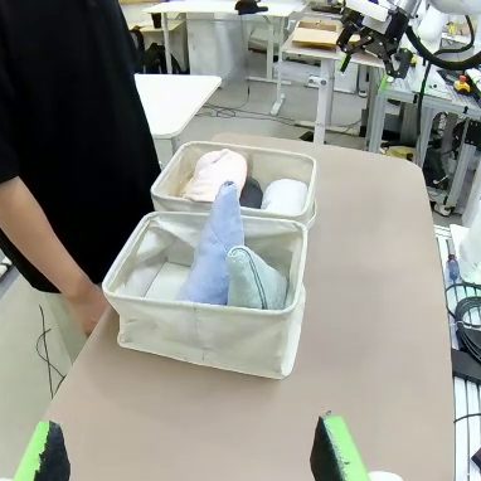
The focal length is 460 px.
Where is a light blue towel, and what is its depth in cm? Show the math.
Location: (260, 286)
Endpoints: (257, 254), (257, 307)
Apparent span = 307 - 254 = 53 px
Real span: about 7.0 cm
Distance = focal length * real span / apparent span = 460 * 7.0 / 53 = 60.8 cm
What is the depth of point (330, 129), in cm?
311.4
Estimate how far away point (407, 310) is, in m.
0.739
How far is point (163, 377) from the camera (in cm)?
68.1
